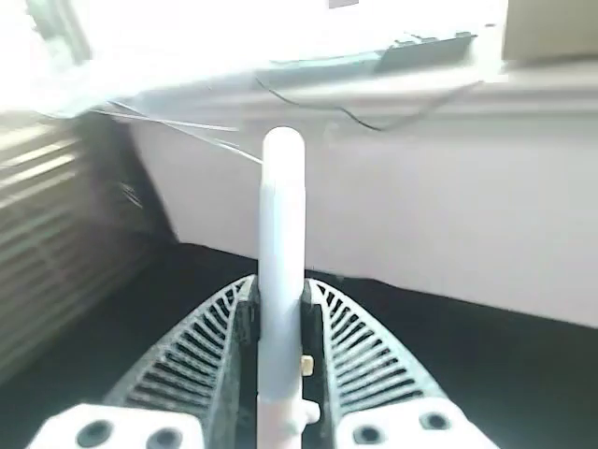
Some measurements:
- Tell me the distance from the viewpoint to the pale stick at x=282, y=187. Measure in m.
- Approximately 0.14 meters.
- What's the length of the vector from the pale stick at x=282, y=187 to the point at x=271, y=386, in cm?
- 6 centimeters or so.
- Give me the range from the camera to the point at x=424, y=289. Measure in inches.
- Estimated at 22 inches.
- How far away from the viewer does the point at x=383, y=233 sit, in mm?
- The camera is 521 millimeters from the point at x=383, y=233.
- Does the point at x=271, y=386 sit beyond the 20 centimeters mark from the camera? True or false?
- false
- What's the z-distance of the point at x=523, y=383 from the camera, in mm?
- About 412 millimeters from the camera.
